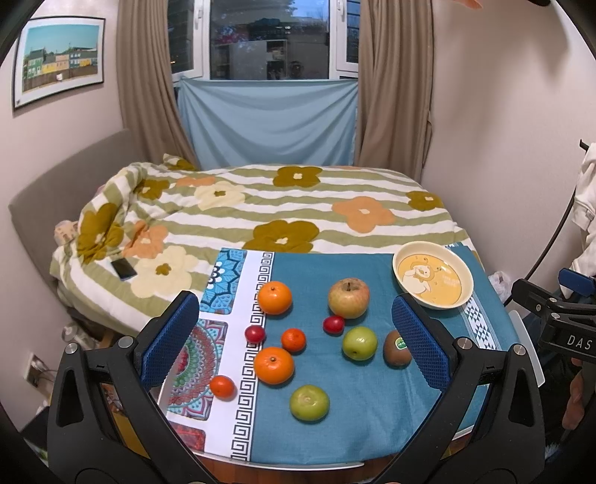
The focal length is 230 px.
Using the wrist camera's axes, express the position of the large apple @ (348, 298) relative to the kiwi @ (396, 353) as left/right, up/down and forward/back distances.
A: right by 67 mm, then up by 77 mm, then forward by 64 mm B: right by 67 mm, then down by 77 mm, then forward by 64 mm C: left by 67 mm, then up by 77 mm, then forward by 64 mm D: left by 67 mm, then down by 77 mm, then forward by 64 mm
C

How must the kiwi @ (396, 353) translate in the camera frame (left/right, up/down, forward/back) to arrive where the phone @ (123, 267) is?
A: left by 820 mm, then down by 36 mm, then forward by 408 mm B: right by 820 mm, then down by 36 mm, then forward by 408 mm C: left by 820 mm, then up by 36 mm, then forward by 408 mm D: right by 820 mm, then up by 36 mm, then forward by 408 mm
C

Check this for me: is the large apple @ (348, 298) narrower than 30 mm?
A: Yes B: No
B

